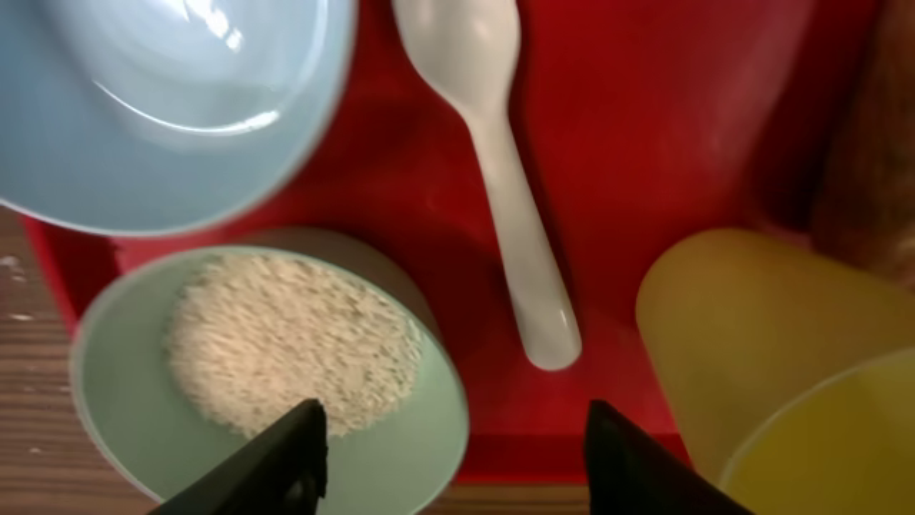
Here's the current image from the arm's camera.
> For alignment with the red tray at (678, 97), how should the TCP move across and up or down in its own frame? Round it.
Right 7 centimeters, up 5 centimeters
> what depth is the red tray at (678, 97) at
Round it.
15 centimeters
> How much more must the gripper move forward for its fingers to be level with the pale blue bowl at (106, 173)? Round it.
6 centimeters
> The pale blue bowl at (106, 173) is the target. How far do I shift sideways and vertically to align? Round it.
Left 10 centimeters, up 4 centimeters
